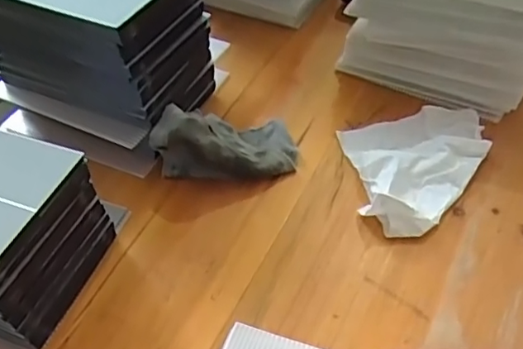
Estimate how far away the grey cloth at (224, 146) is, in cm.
46.9
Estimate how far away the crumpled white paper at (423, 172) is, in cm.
45.5
